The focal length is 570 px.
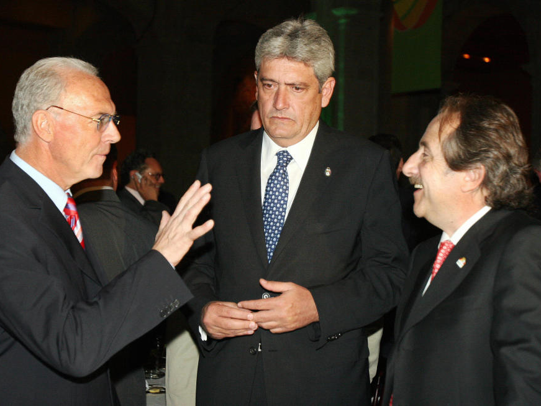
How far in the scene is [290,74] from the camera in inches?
88.9

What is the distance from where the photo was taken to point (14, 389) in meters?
1.51

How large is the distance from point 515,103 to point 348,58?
11.7 metres

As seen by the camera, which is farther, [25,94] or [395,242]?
[395,242]

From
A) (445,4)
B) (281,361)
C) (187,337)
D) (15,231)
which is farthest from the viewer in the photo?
(445,4)

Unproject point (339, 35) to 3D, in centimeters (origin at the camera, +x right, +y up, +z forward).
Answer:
(81, 195, 670)

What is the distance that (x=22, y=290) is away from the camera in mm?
1437

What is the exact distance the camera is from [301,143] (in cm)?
235

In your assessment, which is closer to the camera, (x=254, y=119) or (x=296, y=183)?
(x=296, y=183)

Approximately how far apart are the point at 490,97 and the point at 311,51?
723 millimetres

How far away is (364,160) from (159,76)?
8.21m

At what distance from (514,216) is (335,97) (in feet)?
16.7

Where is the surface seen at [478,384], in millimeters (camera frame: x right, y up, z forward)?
(578, -504, 1589)

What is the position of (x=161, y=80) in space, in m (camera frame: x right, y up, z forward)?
(-1.87, 2.11, 9.92)

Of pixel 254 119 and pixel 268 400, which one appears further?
pixel 254 119

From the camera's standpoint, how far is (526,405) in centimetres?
145

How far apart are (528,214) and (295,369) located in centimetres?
97

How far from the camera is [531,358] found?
145 centimetres

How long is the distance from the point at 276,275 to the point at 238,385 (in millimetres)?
428

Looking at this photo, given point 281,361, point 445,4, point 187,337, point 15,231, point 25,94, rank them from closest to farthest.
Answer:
point 15,231 < point 25,94 < point 281,361 < point 187,337 < point 445,4

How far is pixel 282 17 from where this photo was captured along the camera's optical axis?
1184 cm

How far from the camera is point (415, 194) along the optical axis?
2.01 metres

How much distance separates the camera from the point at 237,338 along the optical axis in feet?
7.12
